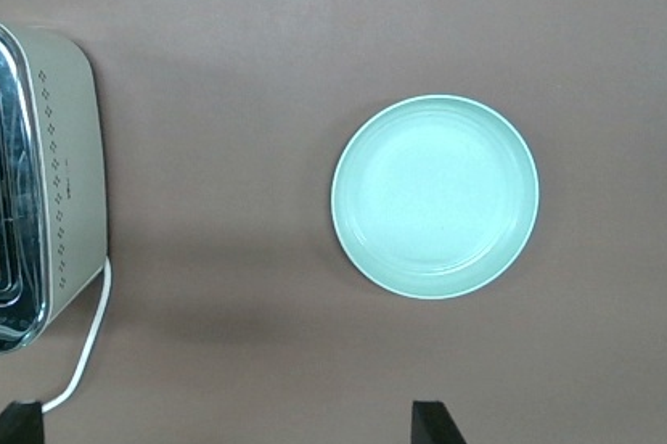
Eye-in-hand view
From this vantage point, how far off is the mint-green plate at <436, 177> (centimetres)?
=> 61.0 cm
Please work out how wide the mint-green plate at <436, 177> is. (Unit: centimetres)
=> 19.9 cm
